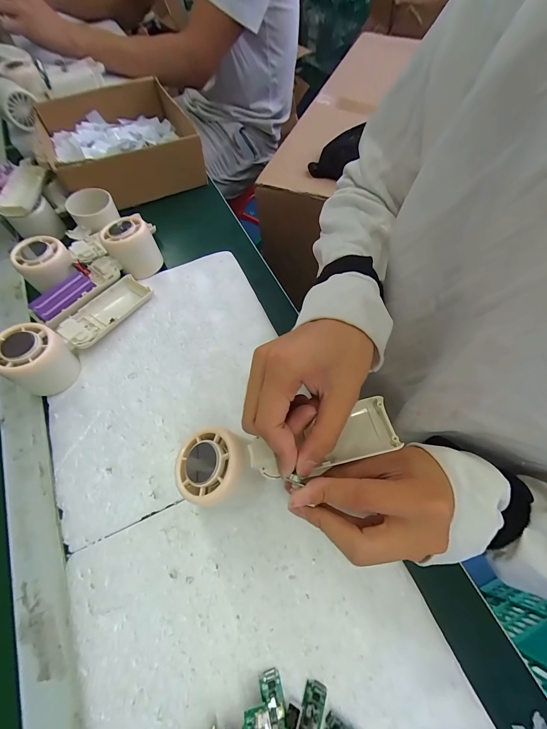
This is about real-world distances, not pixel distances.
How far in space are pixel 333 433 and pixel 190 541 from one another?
0.16m

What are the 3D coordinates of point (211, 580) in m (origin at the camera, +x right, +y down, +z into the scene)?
(-0.049, 0.171, 0.230)

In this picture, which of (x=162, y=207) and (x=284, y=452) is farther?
(x=162, y=207)

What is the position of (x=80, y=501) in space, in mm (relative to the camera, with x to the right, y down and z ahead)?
(-169, 120, 253)

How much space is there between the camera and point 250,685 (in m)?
0.20

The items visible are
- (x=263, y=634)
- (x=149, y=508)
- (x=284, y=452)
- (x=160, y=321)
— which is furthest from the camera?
(x=160, y=321)

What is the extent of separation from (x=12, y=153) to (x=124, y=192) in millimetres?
284

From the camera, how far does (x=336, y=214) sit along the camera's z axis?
1.012 ft

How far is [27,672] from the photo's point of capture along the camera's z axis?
0.21m

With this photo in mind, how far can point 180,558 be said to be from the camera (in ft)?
0.78

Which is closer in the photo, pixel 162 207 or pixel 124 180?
pixel 124 180

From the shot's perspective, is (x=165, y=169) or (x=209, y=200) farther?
(x=209, y=200)

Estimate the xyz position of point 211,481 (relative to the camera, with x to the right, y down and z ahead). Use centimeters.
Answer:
(-4.4, 8.4, 20.7)

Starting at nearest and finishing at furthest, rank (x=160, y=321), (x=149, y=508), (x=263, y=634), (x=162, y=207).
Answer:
(x=263, y=634)
(x=149, y=508)
(x=160, y=321)
(x=162, y=207)

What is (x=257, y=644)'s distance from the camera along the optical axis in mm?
212

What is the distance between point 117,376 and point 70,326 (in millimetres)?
74

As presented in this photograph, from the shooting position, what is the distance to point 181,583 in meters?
0.23

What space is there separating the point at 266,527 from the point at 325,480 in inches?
3.62

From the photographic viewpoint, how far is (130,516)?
252 mm

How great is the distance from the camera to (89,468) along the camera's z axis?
0.875 ft

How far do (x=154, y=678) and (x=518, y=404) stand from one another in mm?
307

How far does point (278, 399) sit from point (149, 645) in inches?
8.19

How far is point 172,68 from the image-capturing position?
0.62m
